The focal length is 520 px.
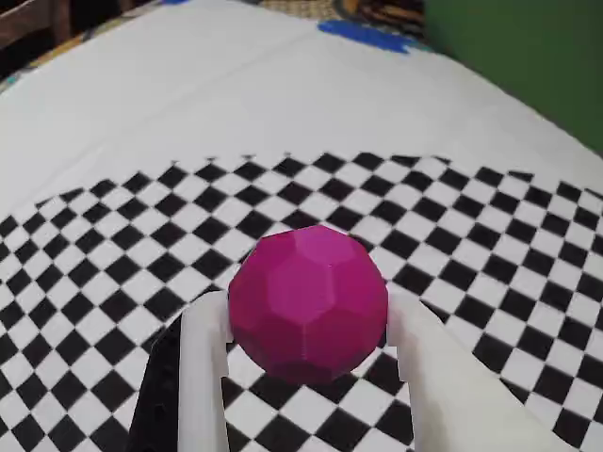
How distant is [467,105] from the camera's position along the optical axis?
1.409 ft

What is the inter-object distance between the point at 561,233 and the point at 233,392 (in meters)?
0.230

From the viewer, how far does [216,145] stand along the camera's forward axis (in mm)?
377

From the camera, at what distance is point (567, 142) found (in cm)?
39.8

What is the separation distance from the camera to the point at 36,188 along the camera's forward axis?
1.121ft

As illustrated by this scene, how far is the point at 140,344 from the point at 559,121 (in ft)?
1.223

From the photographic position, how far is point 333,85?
449mm

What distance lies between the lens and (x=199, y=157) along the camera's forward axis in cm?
36.6

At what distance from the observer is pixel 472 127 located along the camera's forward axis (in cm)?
40.5

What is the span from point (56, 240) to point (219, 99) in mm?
195

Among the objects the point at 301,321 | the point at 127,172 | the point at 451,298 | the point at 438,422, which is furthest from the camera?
the point at 127,172

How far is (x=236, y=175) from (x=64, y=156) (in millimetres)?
160

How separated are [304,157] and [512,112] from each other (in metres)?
0.194

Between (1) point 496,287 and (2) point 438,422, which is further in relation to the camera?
(1) point 496,287

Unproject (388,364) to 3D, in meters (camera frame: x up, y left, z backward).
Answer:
(-0.071, -0.025, -0.250)

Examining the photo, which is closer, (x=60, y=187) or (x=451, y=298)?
(x=451, y=298)

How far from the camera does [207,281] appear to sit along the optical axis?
0.933 feet

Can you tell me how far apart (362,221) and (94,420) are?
20.1cm

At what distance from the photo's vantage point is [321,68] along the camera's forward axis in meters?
0.472

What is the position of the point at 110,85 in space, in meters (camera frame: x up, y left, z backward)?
(0.138, 0.228, -0.455)

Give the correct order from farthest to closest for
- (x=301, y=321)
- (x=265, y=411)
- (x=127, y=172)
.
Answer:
(x=127, y=172) > (x=265, y=411) > (x=301, y=321)

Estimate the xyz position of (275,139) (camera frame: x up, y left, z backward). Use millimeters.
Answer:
(62, 47, -384)

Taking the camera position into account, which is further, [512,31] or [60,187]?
[512,31]
